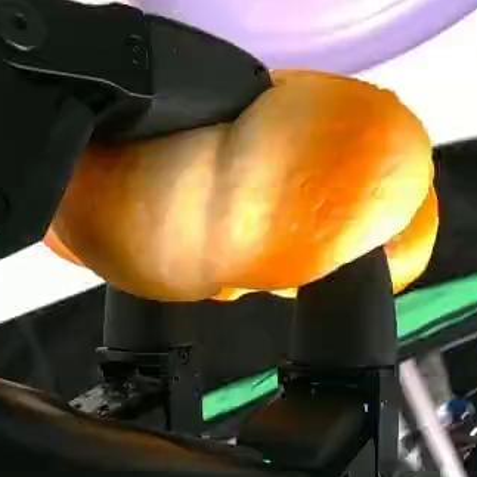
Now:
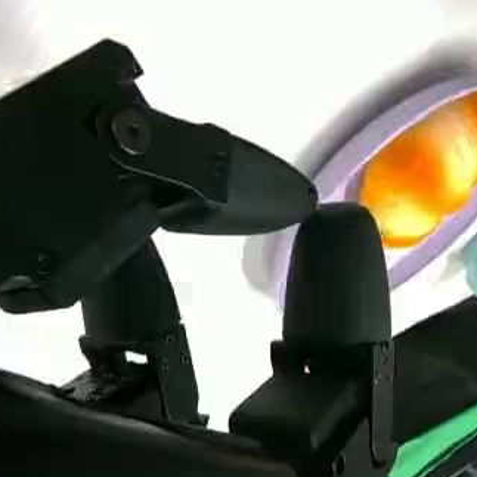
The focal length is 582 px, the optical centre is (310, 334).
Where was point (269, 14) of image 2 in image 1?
out of view
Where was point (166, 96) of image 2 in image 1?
out of view
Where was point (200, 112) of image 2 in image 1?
out of view
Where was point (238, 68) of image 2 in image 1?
out of view
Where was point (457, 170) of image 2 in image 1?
out of view
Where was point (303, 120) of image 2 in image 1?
out of view
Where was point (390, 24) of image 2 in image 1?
out of view
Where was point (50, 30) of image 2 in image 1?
out of view
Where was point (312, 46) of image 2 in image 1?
out of view
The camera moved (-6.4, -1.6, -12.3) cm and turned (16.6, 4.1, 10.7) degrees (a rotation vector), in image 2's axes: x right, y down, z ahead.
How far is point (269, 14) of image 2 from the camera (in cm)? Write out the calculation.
Match in image 1: out of view, so can't triangulate
Depth ≈ 20.0 cm
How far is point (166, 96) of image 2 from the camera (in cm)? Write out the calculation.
Match in image 1: out of view, so can't triangulate
Depth ≈ 20.3 cm
